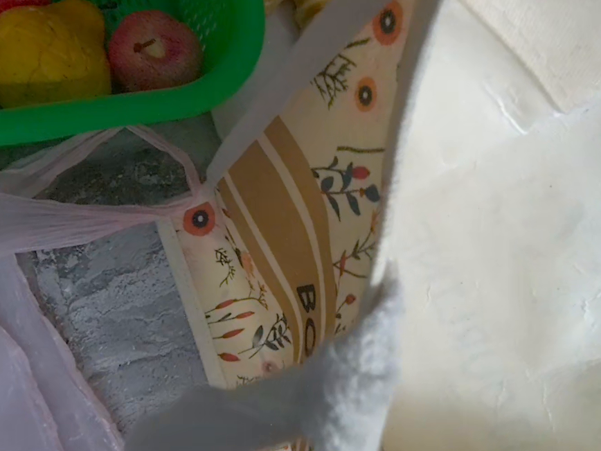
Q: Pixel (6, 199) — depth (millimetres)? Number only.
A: 316
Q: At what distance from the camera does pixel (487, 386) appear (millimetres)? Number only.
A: 256
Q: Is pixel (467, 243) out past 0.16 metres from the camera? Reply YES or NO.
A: YES
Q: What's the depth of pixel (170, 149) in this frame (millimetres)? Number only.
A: 352
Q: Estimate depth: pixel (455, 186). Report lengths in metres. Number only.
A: 0.207
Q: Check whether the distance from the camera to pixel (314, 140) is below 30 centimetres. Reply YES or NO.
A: YES
